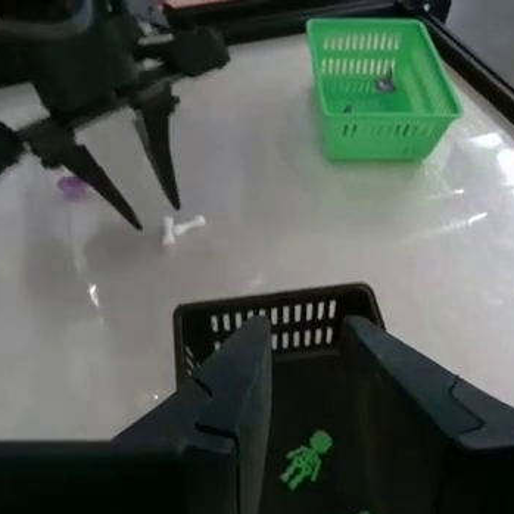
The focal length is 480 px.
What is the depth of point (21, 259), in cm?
34.1
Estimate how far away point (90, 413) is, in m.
0.277
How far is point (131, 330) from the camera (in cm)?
31.1
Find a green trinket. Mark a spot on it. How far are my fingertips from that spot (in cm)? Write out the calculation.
Where the fingertips would meet: pixel (319, 343), depth ≈ 10.9 cm
Green trinket: pixel (307, 457), depth ≈ 25.5 cm
Forward = object depth - fingertip depth = 25.5 - 10.9 = 14.6 cm
Right of the fingertips ≈ 0.8 cm
Down from the fingertips ≈ 8.6 cm
Distance = √(forward² + right² + down²) = √(14.6² + 0.8² + 8.6²) = 17.0 cm
